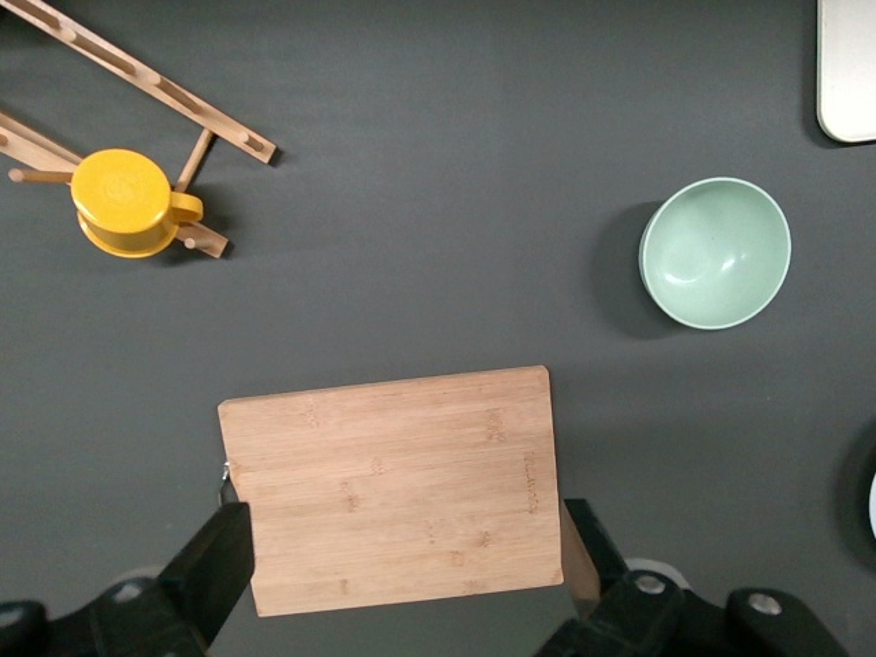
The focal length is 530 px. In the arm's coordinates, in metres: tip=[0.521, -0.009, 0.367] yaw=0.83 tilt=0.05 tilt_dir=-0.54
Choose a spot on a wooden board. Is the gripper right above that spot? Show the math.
Wooden board: pixel (400, 492)
Spot straight below the gripper: (428, 347)
Error right in the image ≈ -0.032 m
Error up in the image ≈ -0.147 m
Image right, in the arm's axes = (cos(yaw), sin(yaw)) = (cos(0.83), sin(0.83)) = (0.675, 0.738)
Image up, in the arm's axes = (-sin(yaw), cos(yaw)) = (-0.738, 0.675)
Move = error right · image right + error up · image up = -0.032 · (0.675, 0.738) + (-0.147) · (-0.738, 0.675) = (0.087, -0.123) m
New position = tip + move = (0.521, -0.009) + (0.087, -0.123) = (0.608, -0.132) m
Length of the move = √(0.087² + (-0.123)²) = 0.151 m
Lined up (within 0.02 m)? 0.151 ≥ 0.02, so no
